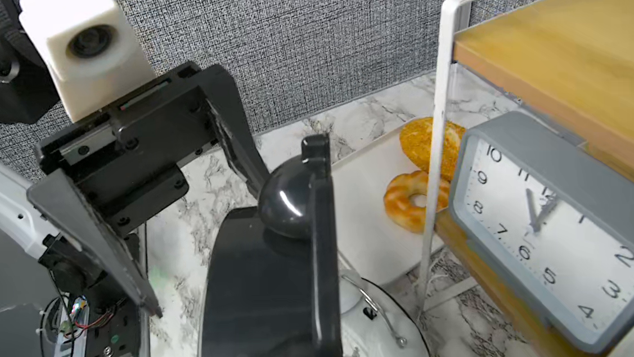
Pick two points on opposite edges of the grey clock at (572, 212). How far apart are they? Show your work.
Real span ≈ 10.9 cm
Opposite edges: (510, 284), (611, 169)
Span in pixels = √((611 − 510)² + (284 − 169)²) = 153 px
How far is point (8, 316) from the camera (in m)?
0.576
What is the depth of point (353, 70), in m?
0.857
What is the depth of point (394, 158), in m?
0.669
